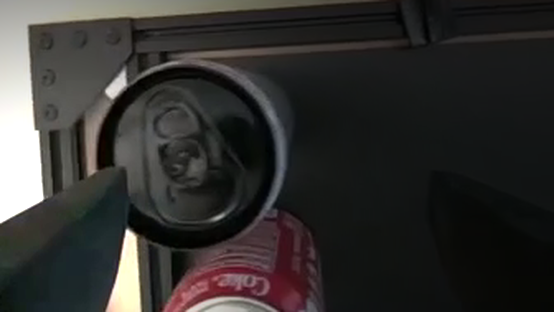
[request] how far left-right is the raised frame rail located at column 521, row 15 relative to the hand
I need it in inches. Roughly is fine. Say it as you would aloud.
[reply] six inches to the right
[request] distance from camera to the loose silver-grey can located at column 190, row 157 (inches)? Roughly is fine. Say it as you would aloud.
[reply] six inches
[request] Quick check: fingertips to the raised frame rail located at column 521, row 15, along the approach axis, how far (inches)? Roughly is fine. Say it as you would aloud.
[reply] seven inches
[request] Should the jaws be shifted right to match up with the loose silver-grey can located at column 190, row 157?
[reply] no
